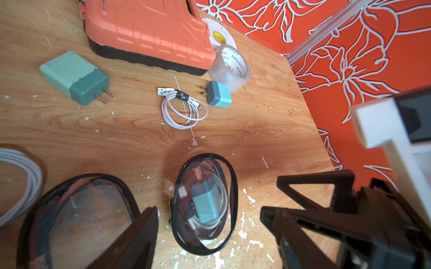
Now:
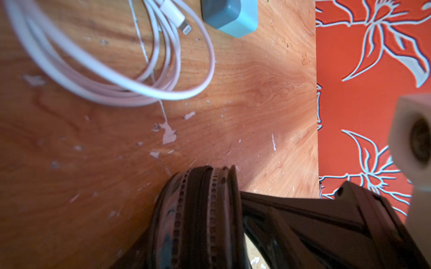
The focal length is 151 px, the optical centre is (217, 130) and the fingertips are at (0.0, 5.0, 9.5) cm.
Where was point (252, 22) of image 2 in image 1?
[229, 100]
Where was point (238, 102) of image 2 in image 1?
[229, 134]
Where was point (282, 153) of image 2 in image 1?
[277, 172]
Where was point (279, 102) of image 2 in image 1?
[266, 138]
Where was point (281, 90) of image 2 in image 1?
[267, 131]
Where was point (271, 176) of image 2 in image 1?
[266, 185]
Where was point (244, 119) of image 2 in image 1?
[234, 143]
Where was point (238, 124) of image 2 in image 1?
[231, 145]
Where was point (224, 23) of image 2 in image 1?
[215, 103]
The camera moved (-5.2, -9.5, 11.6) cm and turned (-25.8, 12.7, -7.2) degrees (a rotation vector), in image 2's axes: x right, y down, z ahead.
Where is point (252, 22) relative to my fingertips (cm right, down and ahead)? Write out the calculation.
In image 1: (229, 100)
Lens distortion: small
With the camera's turn undone = (229, 100) rotated by (25.8, -12.7, 7.2) degrees = (203, 16)
Disparity in x = 203 - 252 = -49 px
Pixels from centre = 203 - 217 = -14 px
Depth = (focal length * move right - pixels from centre * move ahead) / disparity = (151 * (-5.2) - (-14) * 11.6) / (-49) = (-785.2 - (-162.4)) / (-49) = -622.8 / (-49) = 12.7 cm
Right of the camera: about 2.9 cm
Down from the camera: about -8.5 cm
Offset = (right, down, depth) - fingertips = (2.9, -8.5, 12.7) - (0.0, 5.0, 9.5) = (2.9, -13.5, 3.2) cm
Would closing now pinch that exact spot? no
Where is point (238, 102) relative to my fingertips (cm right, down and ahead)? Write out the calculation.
In image 1: (229, 134)
Lens distortion: small
With the camera's turn undone = (229, 134) rotated by (25.8, -12.7, 7.2) degrees = (198, 61)
Disparity in y = 61 - 102 = -41 px
Pixels from centre = 61 - 130 = -69 px
Depth = (focal length * move down - pixels from centre * move ahead) / disparity = (151 * (-9.5) - (-69) * 11.6) / (-41) = (-1434.5 - (-800.4)) / (-41) = -634.1 / (-41) = 15.5 cm
Right of the camera: about 2.0 cm
Down from the camera: about -2.6 cm
Offset = (right, down, depth) - fingertips = (2.0, -2.6, 15.5) - (0.0, 5.0, 9.5) = (2.0, -7.6, 6.0) cm
Would closing now pinch that exact spot? no
